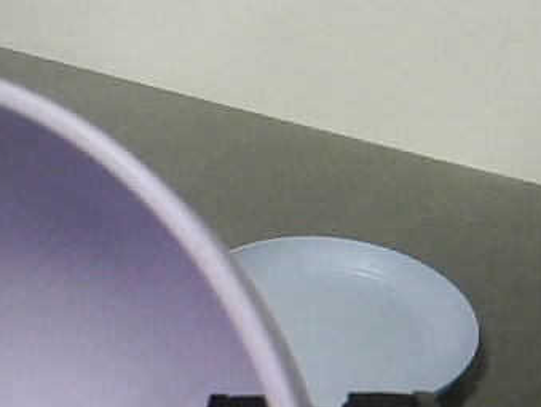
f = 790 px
**Question:** How far back from the lens is the spot at pixel (182, 334)?
**Answer:** 14.1cm

**Question:** Quick one: depth of the spot at pixel (372, 241)?
**Answer:** 75.5cm

**Question:** What's the z-distance of the spot at pixel (173, 372) from the camera?
**Answer:** 14.7cm

**Question:** Quick one: the spot at pixel (141, 278) nearer the lens than the spot at pixel (527, 80)? Reply YES or NO.
**Answer:** YES

